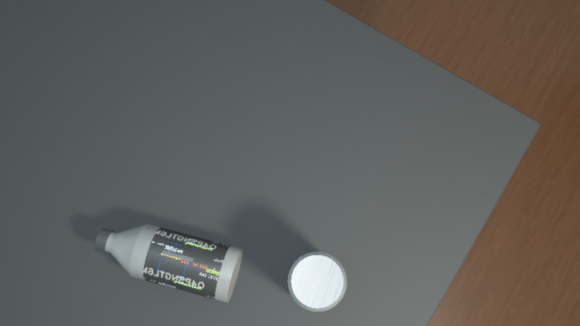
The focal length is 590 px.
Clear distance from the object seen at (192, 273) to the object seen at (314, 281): 6.7 cm
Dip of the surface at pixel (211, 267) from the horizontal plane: 5 degrees
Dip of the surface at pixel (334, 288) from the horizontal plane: 0 degrees
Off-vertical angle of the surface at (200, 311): 90 degrees
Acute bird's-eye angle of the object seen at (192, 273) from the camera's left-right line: 15 degrees
